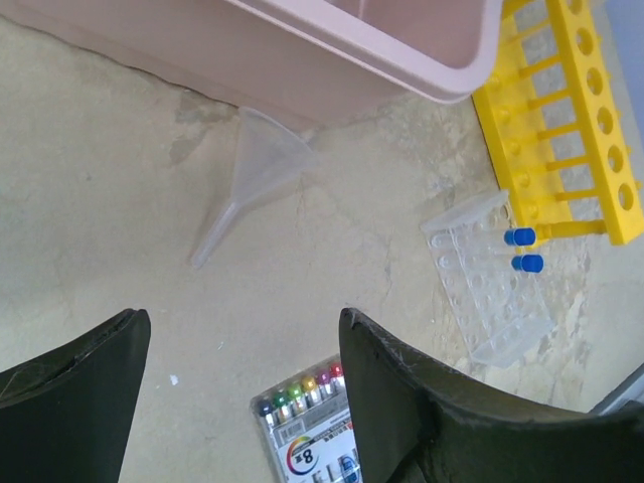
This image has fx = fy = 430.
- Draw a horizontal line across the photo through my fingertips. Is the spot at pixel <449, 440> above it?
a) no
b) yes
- a) no
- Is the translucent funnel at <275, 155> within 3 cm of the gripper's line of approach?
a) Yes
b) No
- b) No
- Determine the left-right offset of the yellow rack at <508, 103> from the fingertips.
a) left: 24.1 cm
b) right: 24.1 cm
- b) right: 24.1 cm
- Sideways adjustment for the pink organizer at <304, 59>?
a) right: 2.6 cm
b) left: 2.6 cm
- a) right: 2.6 cm
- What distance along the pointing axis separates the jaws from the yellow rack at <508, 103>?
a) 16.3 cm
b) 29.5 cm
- b) 29.5 cm
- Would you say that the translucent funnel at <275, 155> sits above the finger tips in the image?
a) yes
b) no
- a) yes
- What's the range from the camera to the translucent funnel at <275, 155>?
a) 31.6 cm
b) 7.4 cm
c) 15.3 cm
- a) 31.6 cm
